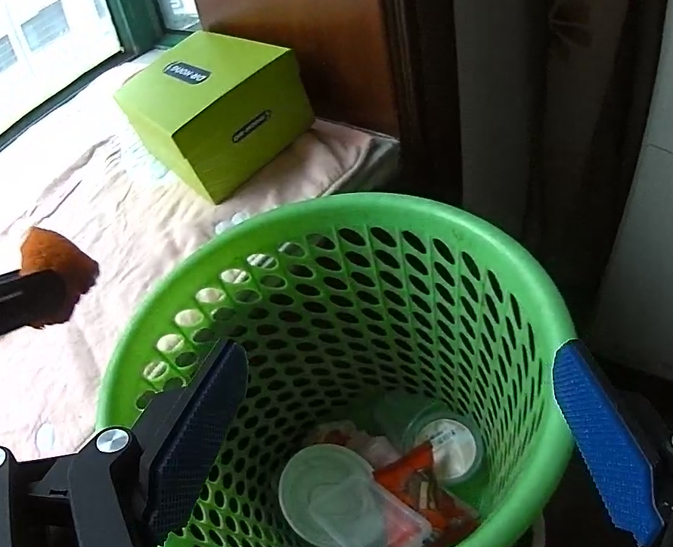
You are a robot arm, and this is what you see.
Query: Check: the surface at (467, 110) nearer than 61 centimetres to camera?
Result: yep
Query: The surface at (420, 375) is how far from the camera? Use centimeters. Answer in a sentence.
Result: The depth is 42.4 centimetres.
Query: Please determine whether the surface at (223, 321) is closer to the camera than the surface at (98, 256).
Result: yep
